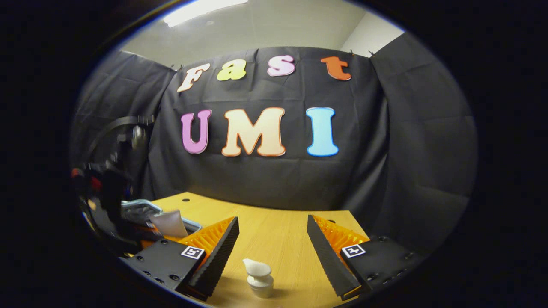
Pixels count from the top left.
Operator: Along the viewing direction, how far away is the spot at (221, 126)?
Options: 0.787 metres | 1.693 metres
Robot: 0.787 metres
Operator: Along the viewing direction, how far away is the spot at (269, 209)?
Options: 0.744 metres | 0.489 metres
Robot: 0.744 metres
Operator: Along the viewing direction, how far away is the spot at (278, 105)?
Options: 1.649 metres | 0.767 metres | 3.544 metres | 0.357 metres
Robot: 0.767 metres
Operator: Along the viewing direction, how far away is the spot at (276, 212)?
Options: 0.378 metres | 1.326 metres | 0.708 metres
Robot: 0.708 metres
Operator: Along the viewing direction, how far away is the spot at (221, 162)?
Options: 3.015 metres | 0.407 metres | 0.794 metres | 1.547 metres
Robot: 0.794 metres
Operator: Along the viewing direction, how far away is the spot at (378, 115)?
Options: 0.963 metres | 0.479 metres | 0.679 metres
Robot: 0.679 metres
